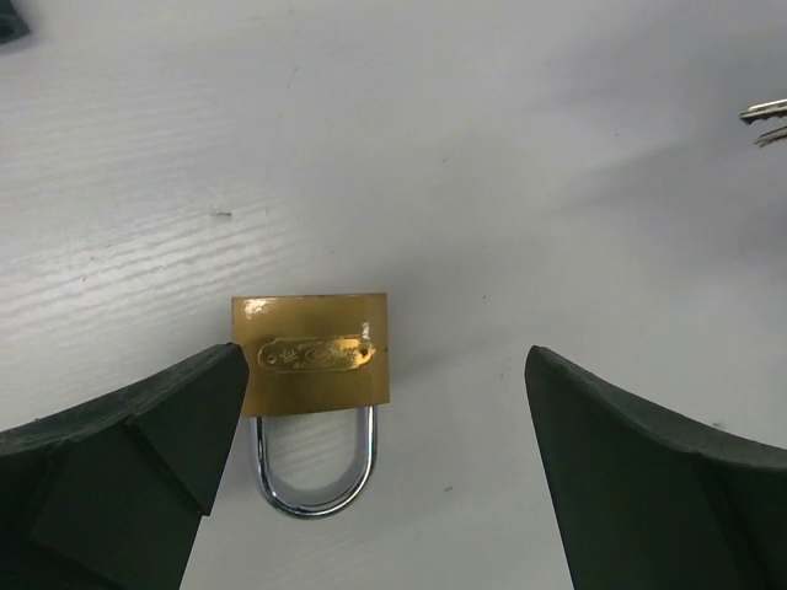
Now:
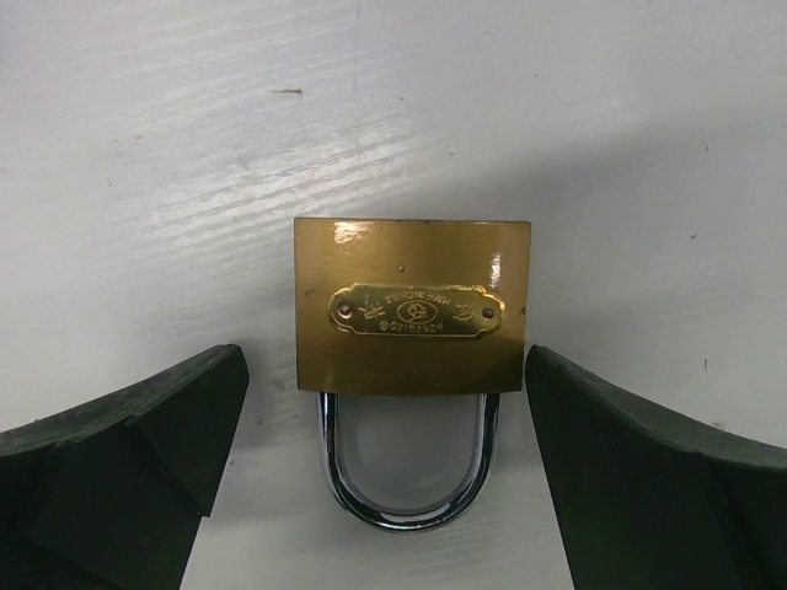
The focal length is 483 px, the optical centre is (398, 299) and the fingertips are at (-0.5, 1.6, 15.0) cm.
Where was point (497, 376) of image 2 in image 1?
[374, 394]
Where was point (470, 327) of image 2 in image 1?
[353, 362]
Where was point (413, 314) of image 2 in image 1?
[316, 356]
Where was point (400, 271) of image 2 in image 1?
[306, 328]
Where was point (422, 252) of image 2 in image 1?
[319, 316]
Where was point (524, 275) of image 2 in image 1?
[384, 326]
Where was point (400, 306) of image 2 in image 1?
[307, 352]
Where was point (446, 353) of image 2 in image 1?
[340, 381]
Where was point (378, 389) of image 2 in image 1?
[296, 409]
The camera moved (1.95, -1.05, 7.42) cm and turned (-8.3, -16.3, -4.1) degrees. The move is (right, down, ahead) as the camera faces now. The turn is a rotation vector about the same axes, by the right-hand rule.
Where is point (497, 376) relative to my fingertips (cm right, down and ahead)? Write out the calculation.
In image 1: (374, 394)
Lens distortion: small
With the camera's turn undone = (374, 394) rotated by (8.3, 16.3, 4.1) degrees = (509, 327)
Disparity in y = 327 - 376 = -49 px
Pixels from centre = 327 - 299 = 28 px
Depth = (focal length × move down - pixels from centre × move ahead) / disparity = (483 × (-1.05) - 28 × 7.42) / (-49) = (-507.15 - 207.76) / (-49) = -714.91 / (-49) = 14.6 cm
Right of the camera = (x - centre x) × depth / focal length = (497 - 398) × 14.6 / 483 = 3.0 cm
Down from the camera = (y - centre y) × depth / focal length = (376 - 299) × 14.6 / 483 = 2.3 cm
Offset = (right, down, depth) - fingertips = (3.0, 2.3, 14.6) - (-0.5, 1.6, 15.0) = (3.5, 0.7, -0.4) cm
Would closing now pinch that exact spot? maybe
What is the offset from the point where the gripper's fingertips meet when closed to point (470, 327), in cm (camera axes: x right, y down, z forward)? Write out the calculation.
In image 1: (353, 362)
Lens distortion: small
With the camera's turn undone = (353, 362) rotated by (8.3, 16.3, 4.1) degrees = (490, 293)
Disparity in y = 293 - 327 = -34 px
Pixels from centre = 293 - 299 = -6 px
Depth = (focal length × move down - pixels from centre × move ahead) / disparity = (483 × (-1.05) - (-6) × 7.42) / (-34) = (-507.15 - (-44.52)) / (-34) = -462.63 / (-34) = 13.6 cm
Right of the camera = (x - centre x) × depth / focal length = (470 - 398) × 13.6 / 483 = 2.0 cm
Down from the camera = (y - centre y) × depth / focal length = (327 - 299) × 13.6 / 483 = 0.8 cm
Offset = (right, down, depth) - fingertips = (2.0, 0.8, 13.6) - (-0.5, 1.6, 15.0) = (2.5, -0.8, -1.4) cm
Would closing now pinch that exact spot? maybe
